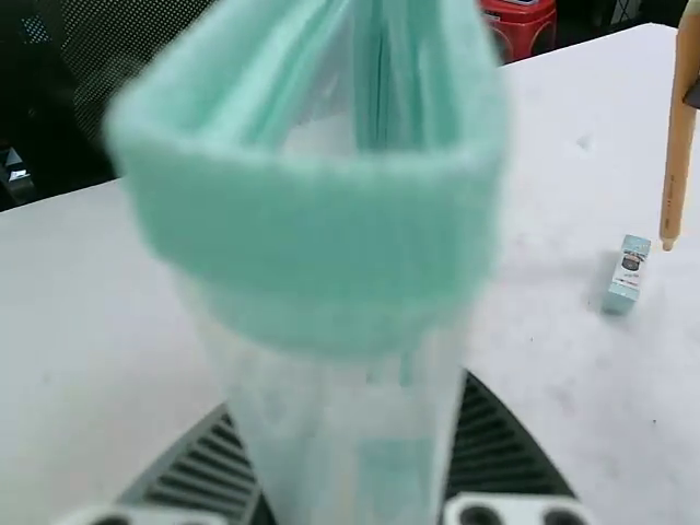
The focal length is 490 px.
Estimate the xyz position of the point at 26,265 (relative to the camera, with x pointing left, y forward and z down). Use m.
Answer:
(0.241, 0.372, -0.001)

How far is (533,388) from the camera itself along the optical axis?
0.825 feet

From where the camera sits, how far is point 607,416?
236 millimetres

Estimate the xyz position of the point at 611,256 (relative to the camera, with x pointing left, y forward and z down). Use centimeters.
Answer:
(-16.1, 30.4, -0.6)

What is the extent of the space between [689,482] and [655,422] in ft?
0.093

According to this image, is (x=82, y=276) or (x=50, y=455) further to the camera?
(x=82, y=276)

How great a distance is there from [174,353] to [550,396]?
0.686 feet

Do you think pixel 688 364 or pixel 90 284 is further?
pixel 90 284

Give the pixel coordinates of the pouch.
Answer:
[317,253]

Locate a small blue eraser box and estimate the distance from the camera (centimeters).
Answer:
(628,276), 28.6 centimeters

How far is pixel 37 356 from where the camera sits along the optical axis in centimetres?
30.7

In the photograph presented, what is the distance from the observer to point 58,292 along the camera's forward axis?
1.132ft

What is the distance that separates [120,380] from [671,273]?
32.3 centimetres

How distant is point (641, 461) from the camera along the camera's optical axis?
0.717 feet

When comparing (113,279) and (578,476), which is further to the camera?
(113,279)

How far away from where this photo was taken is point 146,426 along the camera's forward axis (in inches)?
10.30

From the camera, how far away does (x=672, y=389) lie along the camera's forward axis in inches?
9.40

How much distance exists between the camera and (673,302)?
27.4cm

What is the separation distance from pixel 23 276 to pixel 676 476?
0.417m
